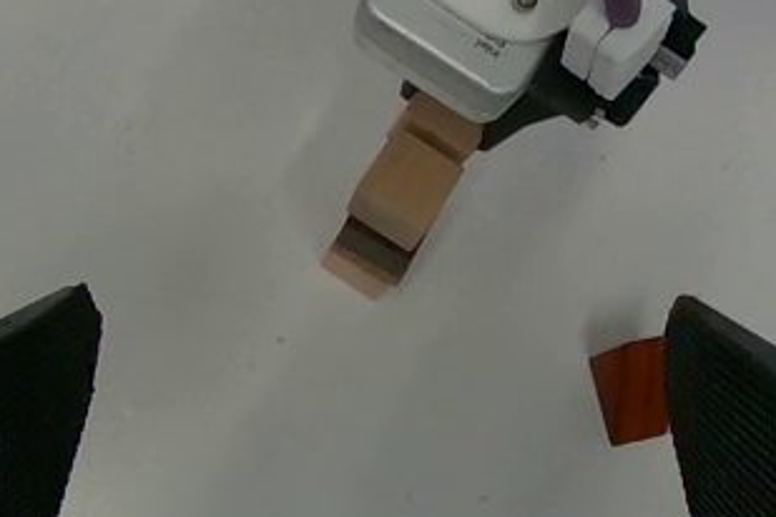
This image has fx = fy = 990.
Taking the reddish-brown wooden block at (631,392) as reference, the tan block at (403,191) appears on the left side in the photo.
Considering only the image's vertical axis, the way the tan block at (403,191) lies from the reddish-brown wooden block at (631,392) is up.
